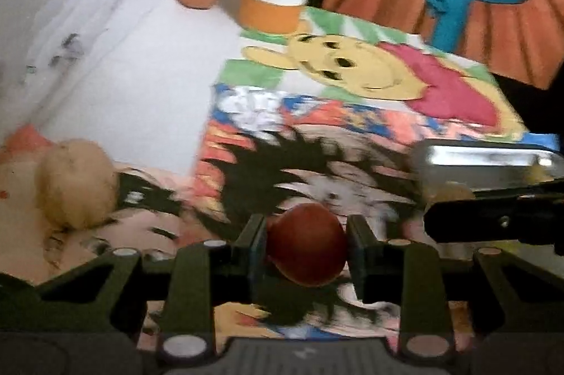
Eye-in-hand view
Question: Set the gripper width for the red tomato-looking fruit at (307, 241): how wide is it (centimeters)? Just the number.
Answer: 3

